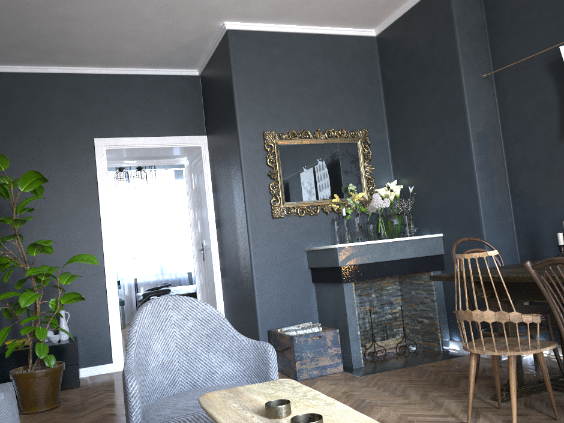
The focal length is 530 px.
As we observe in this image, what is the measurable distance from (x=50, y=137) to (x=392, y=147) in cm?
329

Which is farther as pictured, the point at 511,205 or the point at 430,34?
the point at 430,34

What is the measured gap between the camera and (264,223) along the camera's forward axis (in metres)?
4.58

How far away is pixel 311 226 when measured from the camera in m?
4.73

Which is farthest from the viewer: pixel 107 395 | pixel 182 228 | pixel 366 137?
pixel 182 228

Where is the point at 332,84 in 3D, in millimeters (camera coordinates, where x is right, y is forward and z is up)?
(472, 4977, 1180)

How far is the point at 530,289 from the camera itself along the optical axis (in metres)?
2.76

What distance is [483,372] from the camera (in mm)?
3613

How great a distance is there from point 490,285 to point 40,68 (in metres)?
4.49

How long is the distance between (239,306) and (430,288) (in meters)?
1.73

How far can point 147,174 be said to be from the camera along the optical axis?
9877 mm

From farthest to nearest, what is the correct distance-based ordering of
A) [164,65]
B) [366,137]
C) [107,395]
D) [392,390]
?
[164,65] → [366,137] → [107,395] → [392,390]

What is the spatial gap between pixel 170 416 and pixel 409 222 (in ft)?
10.4

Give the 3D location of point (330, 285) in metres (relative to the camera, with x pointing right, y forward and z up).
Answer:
(0.40, 4.38, -0.61)

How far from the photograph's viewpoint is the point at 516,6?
3972mm

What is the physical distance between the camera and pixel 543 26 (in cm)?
377

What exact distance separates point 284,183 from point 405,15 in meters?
1.84

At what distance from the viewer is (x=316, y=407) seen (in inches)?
52.7

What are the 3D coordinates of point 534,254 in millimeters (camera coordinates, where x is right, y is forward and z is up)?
(1875, 3975, -316)

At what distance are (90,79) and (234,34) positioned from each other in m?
1.64

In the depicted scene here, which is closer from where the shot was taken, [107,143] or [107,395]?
[107,395]

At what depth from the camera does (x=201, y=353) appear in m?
2.32

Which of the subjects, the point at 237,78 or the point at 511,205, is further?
the point at 237,78
